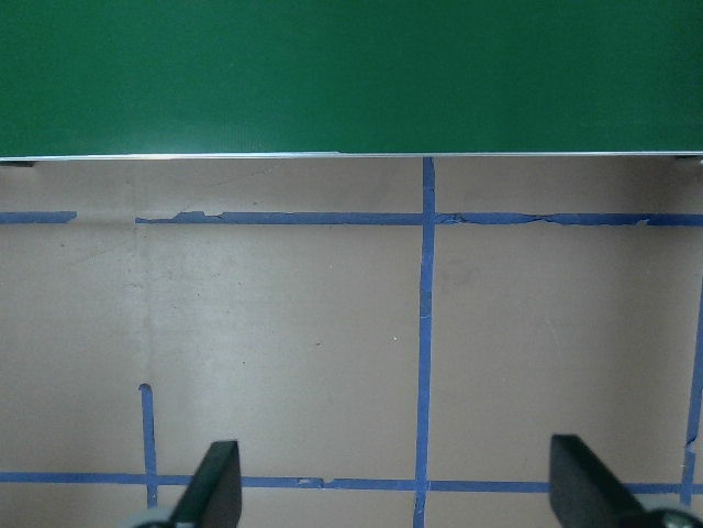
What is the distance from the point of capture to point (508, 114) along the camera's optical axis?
346 millimetres

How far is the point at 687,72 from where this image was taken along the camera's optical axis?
1.116ft

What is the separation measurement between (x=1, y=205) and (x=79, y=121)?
0.147m

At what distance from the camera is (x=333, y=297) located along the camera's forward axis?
1.448ft

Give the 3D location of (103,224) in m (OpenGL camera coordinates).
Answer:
(-0.215, 0.034, -0.438)

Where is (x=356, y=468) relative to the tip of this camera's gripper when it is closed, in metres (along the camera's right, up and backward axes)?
(-0.009, -0.126, -0.300)

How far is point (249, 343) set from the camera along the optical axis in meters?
0.449

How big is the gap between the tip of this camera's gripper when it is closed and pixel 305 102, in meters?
0.257

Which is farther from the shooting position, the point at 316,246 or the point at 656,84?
the point at 316,246

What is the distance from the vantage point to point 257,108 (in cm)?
35.1

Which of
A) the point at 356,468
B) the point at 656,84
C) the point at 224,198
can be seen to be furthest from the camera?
the point at 356,468

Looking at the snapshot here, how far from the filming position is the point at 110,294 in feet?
1.464

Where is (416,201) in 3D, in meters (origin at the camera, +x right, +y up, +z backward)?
(0.053, 0.052, -0.429)

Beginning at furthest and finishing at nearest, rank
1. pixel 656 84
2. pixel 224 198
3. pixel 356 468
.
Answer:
1. pixel 356 468
2. pixel 224 198
3. pixel 656 84

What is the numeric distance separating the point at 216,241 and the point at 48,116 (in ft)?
0.497

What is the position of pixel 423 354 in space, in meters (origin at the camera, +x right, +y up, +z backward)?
(0.061, -0.079, -0.445)

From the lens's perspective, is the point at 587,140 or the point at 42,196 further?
the point at 42,196

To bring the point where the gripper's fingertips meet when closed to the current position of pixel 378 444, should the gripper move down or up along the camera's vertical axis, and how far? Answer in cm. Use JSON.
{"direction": "down", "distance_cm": 10.4}

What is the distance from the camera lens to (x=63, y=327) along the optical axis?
1.480 feet

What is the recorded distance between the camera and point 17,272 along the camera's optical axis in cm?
44.6

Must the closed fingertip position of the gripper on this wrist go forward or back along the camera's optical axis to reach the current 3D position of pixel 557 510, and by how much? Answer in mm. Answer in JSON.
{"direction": "back", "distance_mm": 21}

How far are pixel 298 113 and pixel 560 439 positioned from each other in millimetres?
277

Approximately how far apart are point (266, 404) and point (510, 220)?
265 mm

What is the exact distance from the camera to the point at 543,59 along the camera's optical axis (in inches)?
13.45

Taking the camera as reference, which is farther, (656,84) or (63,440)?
(63,440)

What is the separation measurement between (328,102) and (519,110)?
0.423ft

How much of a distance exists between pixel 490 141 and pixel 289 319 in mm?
221
